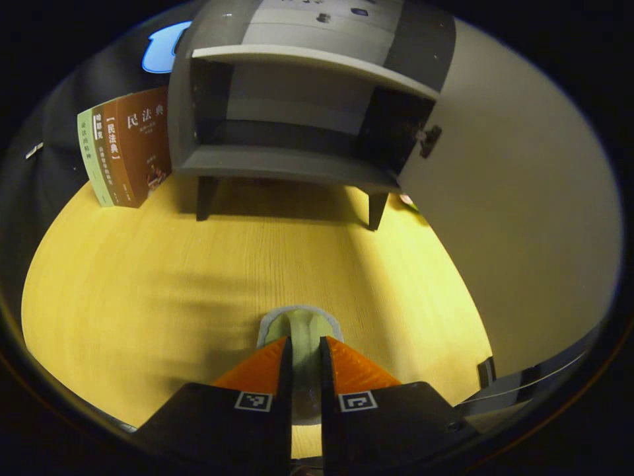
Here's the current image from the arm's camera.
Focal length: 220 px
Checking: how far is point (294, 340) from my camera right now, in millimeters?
129 mm or so.

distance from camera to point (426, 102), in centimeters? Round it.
It's 23 cm away.

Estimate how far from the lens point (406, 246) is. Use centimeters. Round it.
About 41 cm.

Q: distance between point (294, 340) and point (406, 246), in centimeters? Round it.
Estimated: 35 cm.

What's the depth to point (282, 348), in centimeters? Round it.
Close to 12 cm.

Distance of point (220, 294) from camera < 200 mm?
No.

